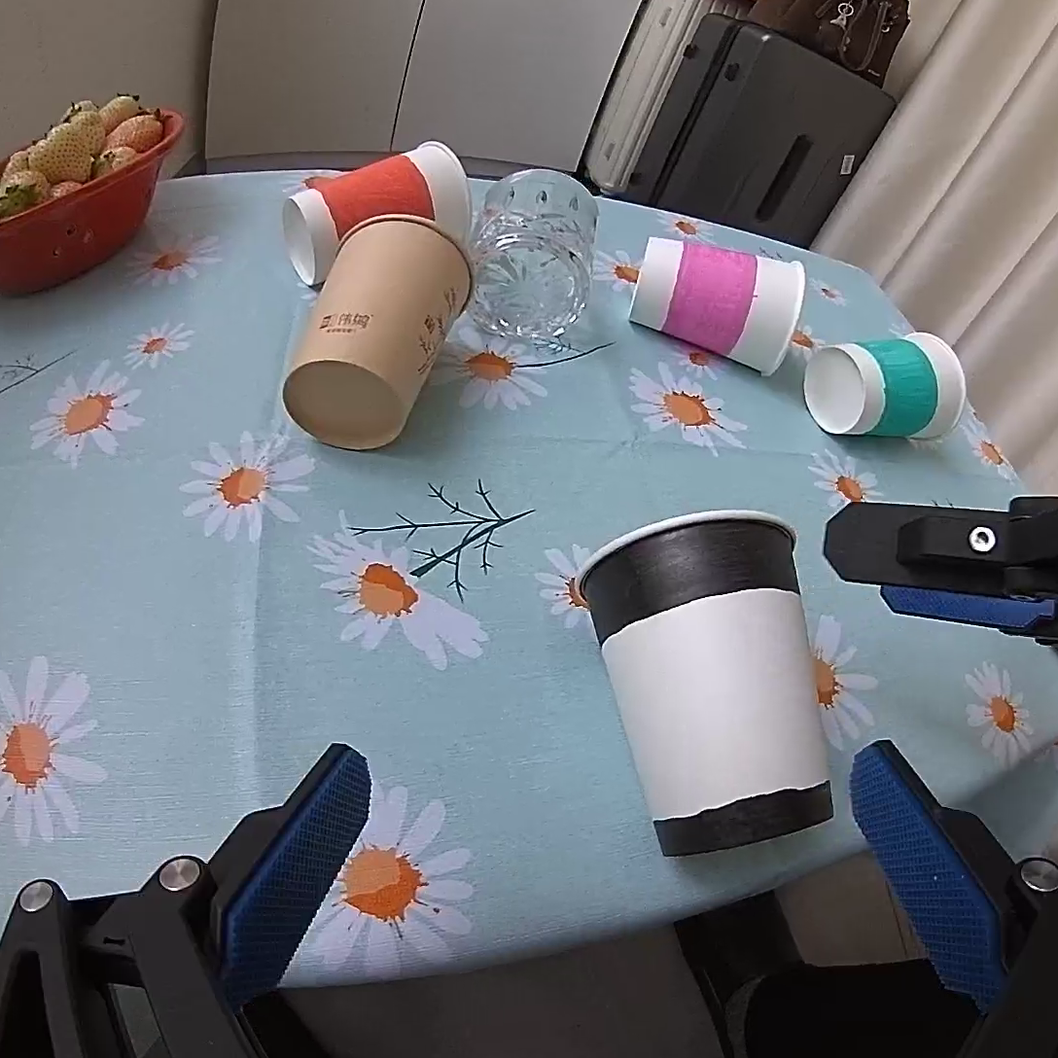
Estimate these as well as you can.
object width the cup at (695,601) ... 6 cm
the cup at (695,601) distance from lens ... 16 cm
the cup at (695,601) maximum length ... 9 cm
